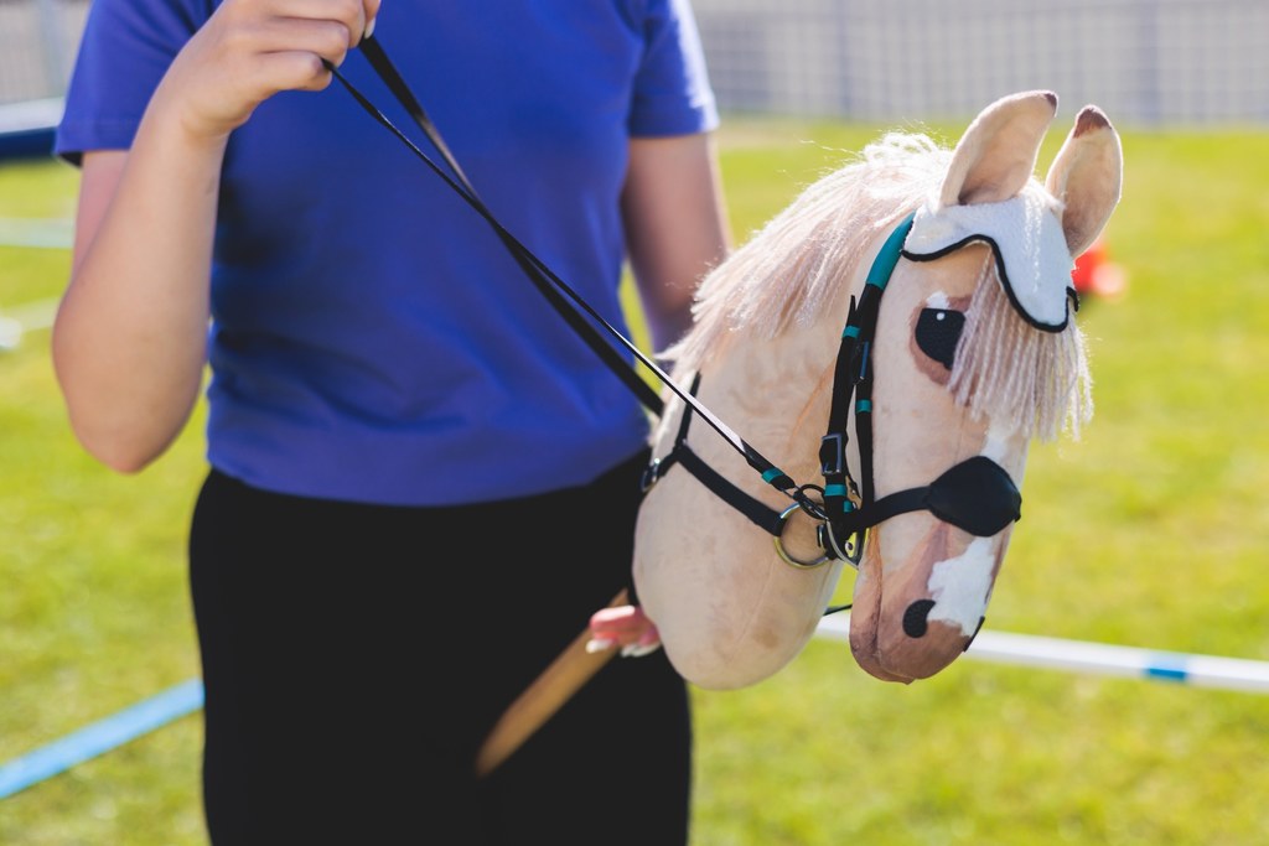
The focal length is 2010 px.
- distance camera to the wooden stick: 5 feet
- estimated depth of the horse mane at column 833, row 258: 4 feet
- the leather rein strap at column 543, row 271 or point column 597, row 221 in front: the leather rein strap at column 543, row 271
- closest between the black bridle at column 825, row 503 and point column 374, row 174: the black bridle at column 825, row 503
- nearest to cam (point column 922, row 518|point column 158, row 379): point column 922, row 518
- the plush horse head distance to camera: 4 feet
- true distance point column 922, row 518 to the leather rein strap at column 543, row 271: 1 foot
